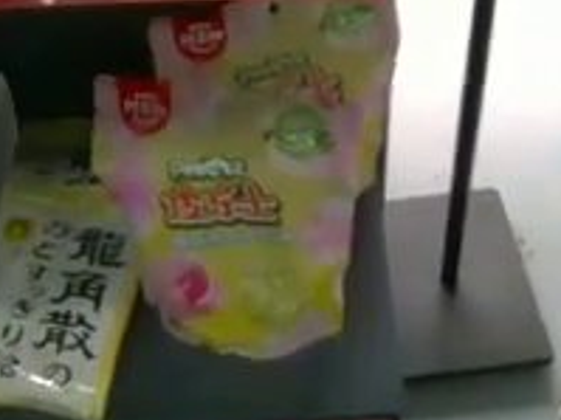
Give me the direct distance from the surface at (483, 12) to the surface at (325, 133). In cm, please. 41.6cm
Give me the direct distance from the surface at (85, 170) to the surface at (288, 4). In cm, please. 23.6cm
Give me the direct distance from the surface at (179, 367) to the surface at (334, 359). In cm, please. 10.9cm
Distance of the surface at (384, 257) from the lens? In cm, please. 70.1cm
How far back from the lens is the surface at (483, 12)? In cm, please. 90.0cm
